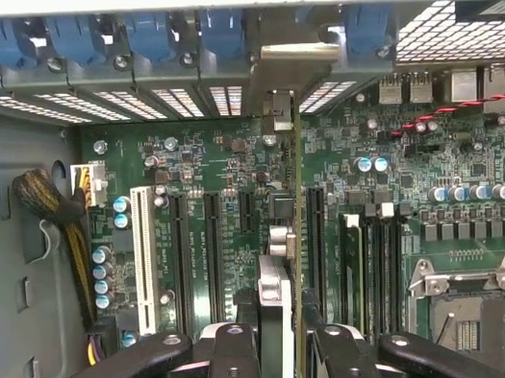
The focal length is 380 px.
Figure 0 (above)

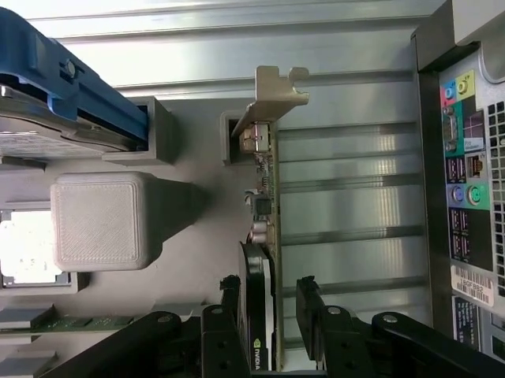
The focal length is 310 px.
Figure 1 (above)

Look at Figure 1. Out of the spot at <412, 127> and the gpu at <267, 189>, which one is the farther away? The spot at <412, 127>
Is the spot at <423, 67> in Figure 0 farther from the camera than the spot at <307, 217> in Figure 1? No
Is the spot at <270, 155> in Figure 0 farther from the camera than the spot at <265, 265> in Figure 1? Yes
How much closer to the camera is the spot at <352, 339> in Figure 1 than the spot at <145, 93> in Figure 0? 0.050 m
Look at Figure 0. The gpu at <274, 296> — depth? 0.133 m
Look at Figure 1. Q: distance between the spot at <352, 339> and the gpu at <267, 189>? 0.090 m
